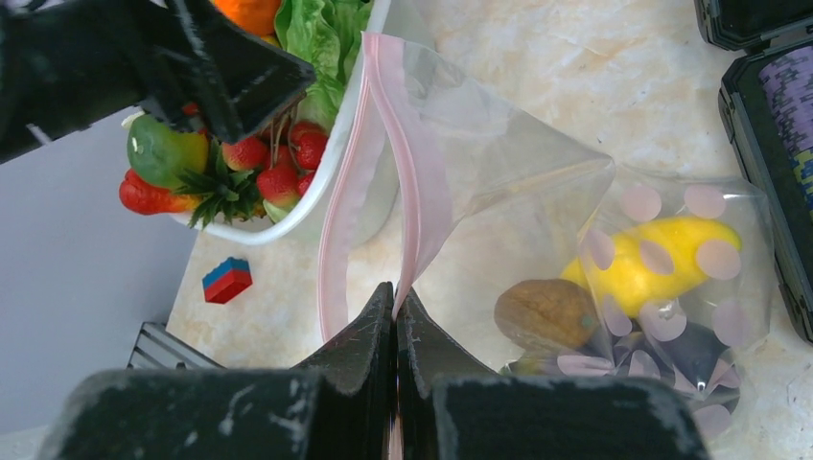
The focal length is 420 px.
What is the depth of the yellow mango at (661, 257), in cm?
27.8
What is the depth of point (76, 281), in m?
0.609
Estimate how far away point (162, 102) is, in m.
0.235
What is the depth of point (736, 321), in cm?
26.2
